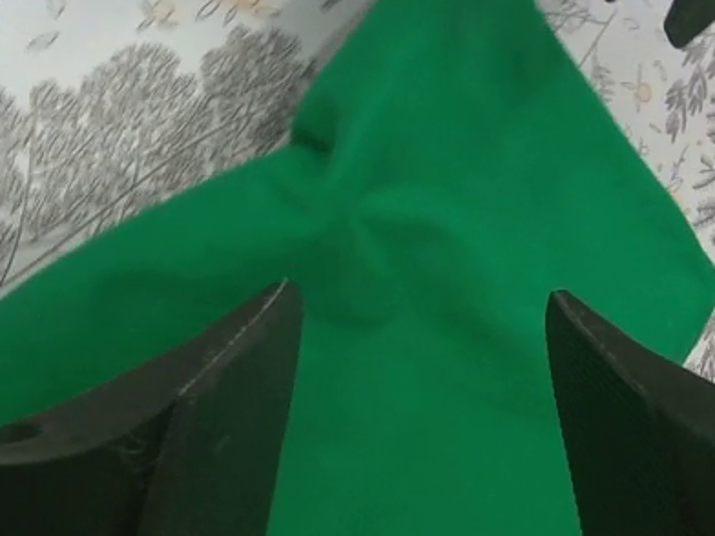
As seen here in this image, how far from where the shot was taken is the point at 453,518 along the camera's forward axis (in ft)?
0.80

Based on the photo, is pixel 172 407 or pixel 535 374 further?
pixel 535 374

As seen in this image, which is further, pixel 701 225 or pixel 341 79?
pixel 701 225

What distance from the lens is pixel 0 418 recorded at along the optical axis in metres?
0.17

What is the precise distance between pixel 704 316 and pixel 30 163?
0.27 m

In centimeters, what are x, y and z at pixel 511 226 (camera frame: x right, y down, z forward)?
(5.5, -1.5, 25.0)

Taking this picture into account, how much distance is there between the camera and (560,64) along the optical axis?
10.44 inches

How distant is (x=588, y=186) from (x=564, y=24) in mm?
82

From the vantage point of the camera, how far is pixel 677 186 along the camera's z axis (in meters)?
0.34

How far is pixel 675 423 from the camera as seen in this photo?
7.7 centimetres

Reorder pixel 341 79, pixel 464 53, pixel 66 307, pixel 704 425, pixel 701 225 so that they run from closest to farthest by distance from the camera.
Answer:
pixel 704 425, pixel 66 307, pixel 341 79, pixel 464 53, pixel 701 225

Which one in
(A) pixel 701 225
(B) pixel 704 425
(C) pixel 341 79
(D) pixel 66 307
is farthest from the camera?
(A) pixel 701 225

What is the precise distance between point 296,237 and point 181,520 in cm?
12.2

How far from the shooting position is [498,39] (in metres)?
0.25

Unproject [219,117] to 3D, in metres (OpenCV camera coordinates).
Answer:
(-0.043, -0.048, 0.229)

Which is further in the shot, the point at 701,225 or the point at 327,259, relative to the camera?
the point at 701,225

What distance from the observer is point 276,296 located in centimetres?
13.9

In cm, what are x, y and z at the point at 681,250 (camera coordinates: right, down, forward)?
(13.6, -0.7, 29.0)

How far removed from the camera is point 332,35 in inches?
9.77

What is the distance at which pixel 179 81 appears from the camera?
0.22 m

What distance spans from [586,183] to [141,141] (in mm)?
163

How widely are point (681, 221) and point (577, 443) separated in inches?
8.14

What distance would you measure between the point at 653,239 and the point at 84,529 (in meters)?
0.27
